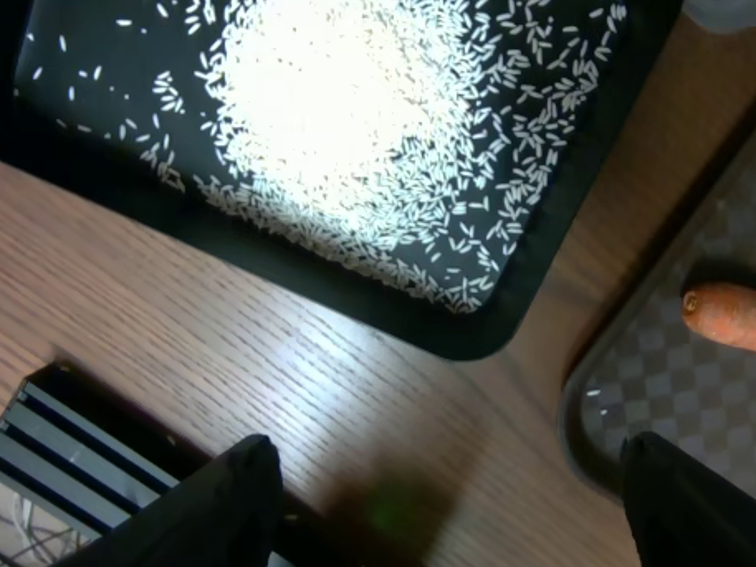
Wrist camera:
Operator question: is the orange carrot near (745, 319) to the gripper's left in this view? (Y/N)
N

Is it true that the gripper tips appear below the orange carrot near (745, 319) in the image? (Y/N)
Y

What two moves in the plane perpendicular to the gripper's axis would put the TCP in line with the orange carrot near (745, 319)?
right by 13.3 cm, down by 5.1 cm

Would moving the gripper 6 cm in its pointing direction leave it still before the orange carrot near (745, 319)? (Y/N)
Y

